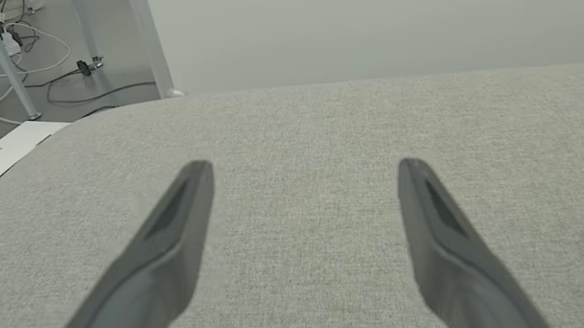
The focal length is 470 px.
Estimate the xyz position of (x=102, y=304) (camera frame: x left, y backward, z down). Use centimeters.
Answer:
(2.8, -6.9, 2.1)

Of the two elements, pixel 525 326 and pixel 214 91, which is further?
pixel 214 91

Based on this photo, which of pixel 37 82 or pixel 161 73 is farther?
pixel 37 82

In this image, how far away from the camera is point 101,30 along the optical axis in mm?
1930

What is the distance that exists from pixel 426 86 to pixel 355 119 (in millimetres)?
86

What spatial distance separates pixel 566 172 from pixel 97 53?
1.585m

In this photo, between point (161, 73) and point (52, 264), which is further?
point (161, 73)

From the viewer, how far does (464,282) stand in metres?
0.075

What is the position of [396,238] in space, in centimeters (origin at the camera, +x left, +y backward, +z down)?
(-5.9, -26.5, 4.1)

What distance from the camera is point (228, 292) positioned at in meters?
0.254

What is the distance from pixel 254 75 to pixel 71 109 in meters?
0.871

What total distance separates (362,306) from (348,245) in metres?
0.040

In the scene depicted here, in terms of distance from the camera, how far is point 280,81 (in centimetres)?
72.3

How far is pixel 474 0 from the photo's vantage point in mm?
600

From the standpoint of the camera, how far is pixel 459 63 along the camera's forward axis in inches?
25.84

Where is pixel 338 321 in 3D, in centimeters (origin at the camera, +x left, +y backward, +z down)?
(-2.3, -23.0, 7.6)

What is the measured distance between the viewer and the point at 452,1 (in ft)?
1.990

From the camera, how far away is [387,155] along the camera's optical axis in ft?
1.071

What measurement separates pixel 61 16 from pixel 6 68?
3.490ft

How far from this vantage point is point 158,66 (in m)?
0.746

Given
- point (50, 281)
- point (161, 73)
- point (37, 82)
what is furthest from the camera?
point (37, 82)

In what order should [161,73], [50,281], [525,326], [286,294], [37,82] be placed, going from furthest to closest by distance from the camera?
1. [37,82]
2. [161,73]
3. [50,281]
4. [286,294]
5. [525,326]

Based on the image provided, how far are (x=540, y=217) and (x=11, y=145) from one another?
0.891 metres
